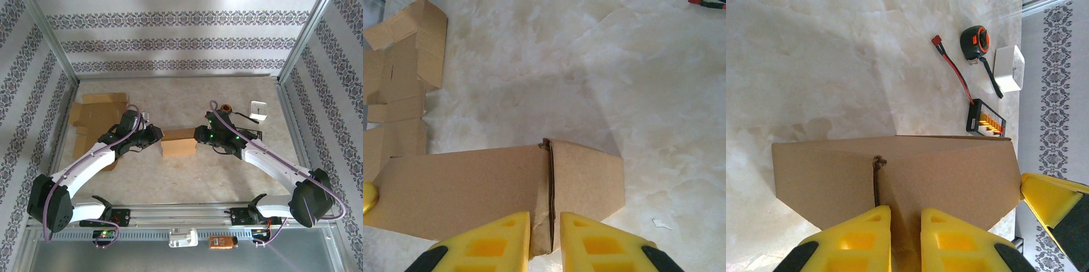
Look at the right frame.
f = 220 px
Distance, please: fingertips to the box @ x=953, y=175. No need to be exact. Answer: 4 cm.
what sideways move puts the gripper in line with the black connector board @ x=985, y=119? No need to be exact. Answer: Right: 16 cm.
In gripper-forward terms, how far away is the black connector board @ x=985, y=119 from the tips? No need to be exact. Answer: 34 cm.
